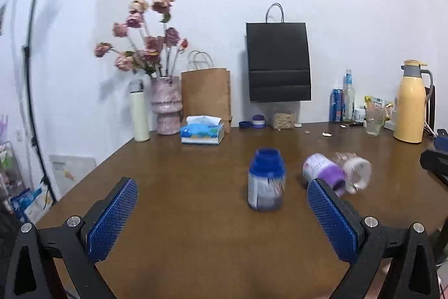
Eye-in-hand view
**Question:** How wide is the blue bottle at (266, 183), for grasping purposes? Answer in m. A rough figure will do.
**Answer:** The blue bottle at (266, 183): about 0.06 m.

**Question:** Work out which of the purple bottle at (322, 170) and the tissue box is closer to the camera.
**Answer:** Going with the purple bottle.

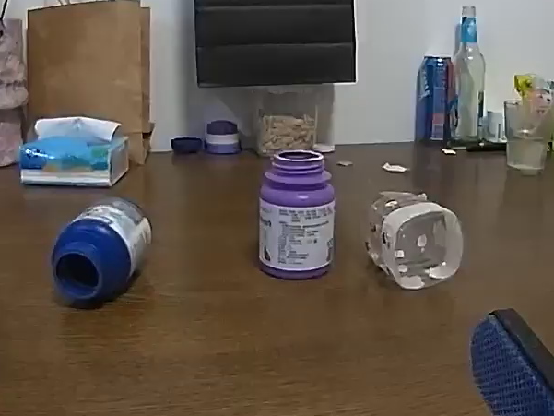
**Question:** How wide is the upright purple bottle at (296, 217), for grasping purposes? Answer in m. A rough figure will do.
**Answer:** The upright purple bottle at (296, 217): about 0.06 m.

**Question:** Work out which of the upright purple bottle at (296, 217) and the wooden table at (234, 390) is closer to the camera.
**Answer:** Going with the wooden table.

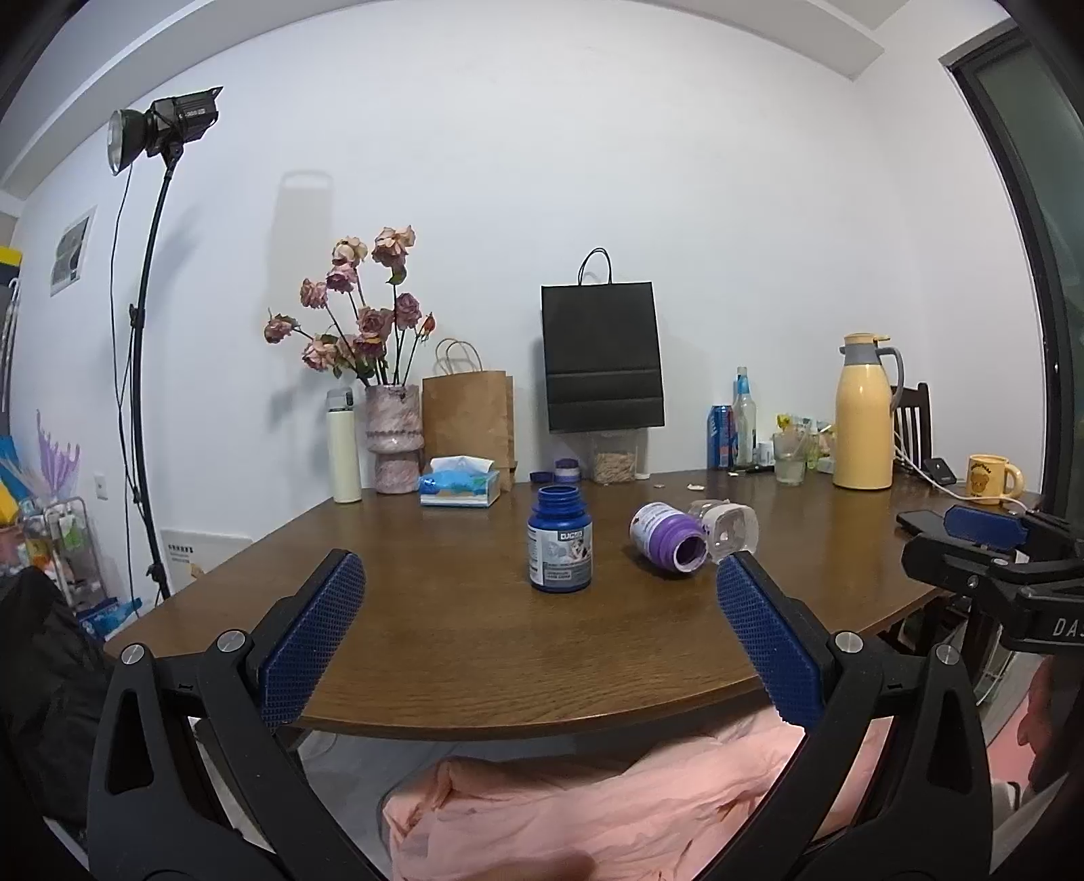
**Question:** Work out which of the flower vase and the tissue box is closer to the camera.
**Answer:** Going with the tissue box.

